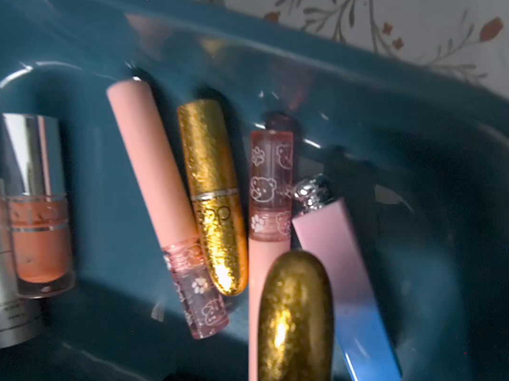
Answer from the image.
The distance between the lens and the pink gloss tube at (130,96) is 12.2 cm.
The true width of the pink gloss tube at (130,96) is 1.6 cm.
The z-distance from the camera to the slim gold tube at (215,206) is 12.3 cm.
